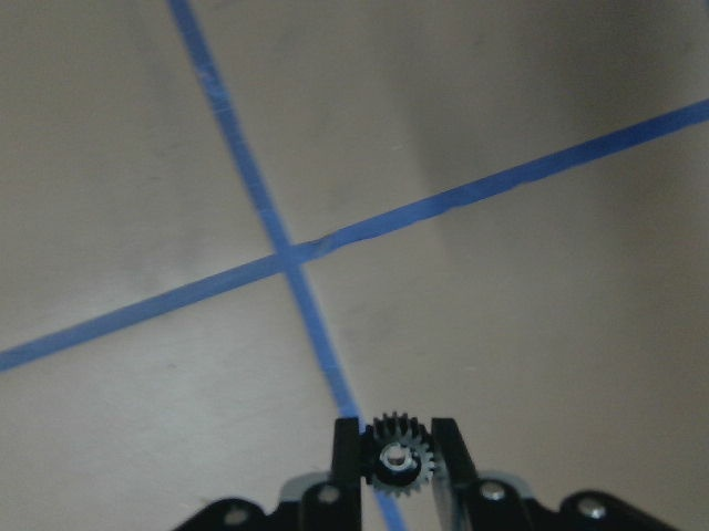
Operator: How far back from the lens is the spot at pixel (x=587, y=497), in centimeters? Return JSON.
Robot: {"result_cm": 10.6}
Operator: Looking at this photo, would you say the spot at pixel (x=336, y=464) is nearer to the camera than the spot at pixel (x=541, y=320)? Return JSON.
Robot: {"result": true}
Operator: Would you say the spot at pixel (x=286, y=477) lies more than 41cm from where the camera is? Return JSON.
Robot: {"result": false}
Operator: How far is it from the spot at pixel (x=541, y=320) over to the spot at pixel (x=455, y=128), in centimeters? Return JSON.
Robot: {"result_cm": 10.9}
Operator: Checking: how far is the spot at pixel (x=455, y=128) from my camera right now, in centimeters? Return JSON.
Robot: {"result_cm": 25.2}
Operator: Find the depth of the spot at pixel (x=540, y=343). I need it in centimeters. Return JSON.
Robot: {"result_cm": 27.4}
